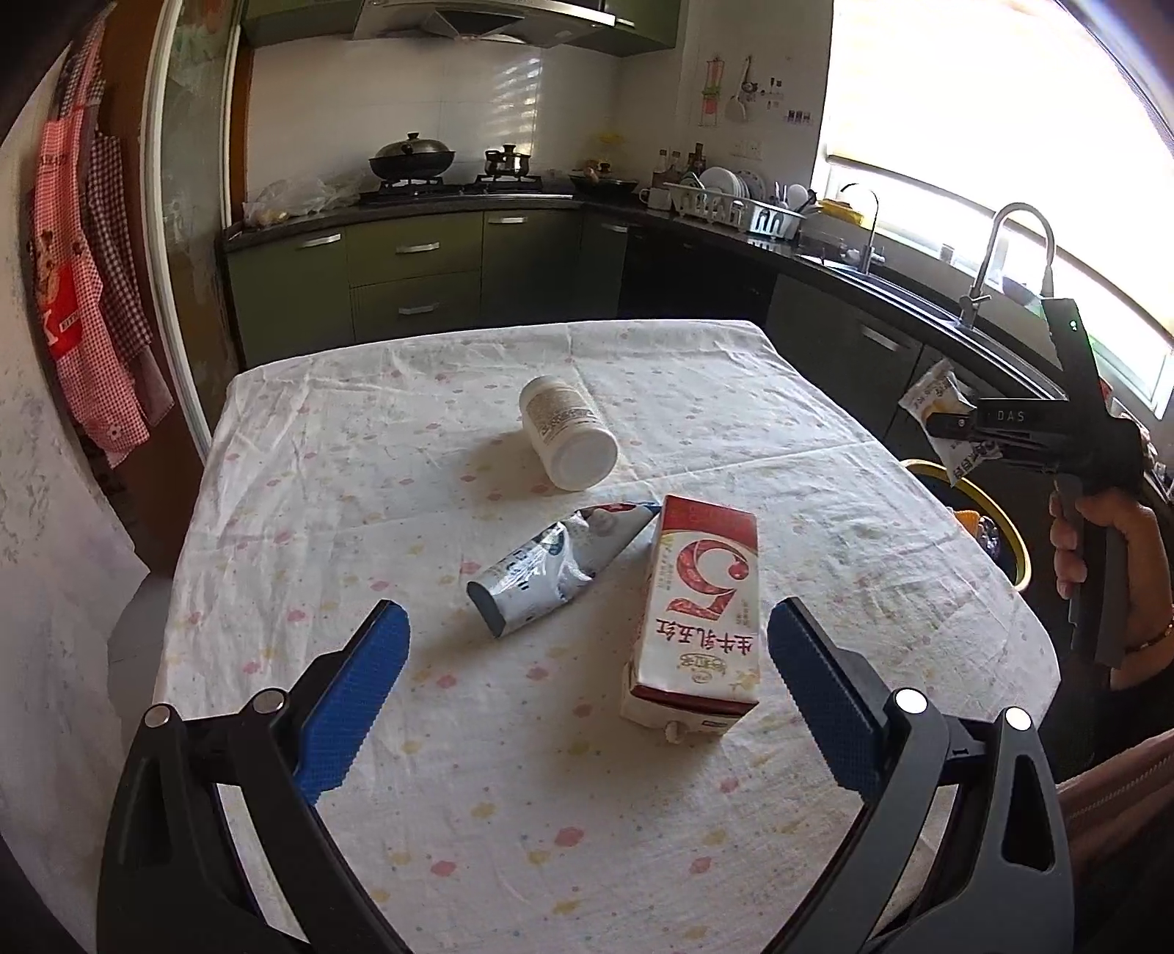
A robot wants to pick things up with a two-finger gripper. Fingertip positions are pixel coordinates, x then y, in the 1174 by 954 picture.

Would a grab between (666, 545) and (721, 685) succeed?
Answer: No

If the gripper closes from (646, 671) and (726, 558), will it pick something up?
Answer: No

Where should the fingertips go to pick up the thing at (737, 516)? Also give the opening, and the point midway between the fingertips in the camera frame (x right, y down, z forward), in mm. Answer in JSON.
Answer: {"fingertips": [[610, 605], [765, 635]], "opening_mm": 80, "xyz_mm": [52, 67, 208]}

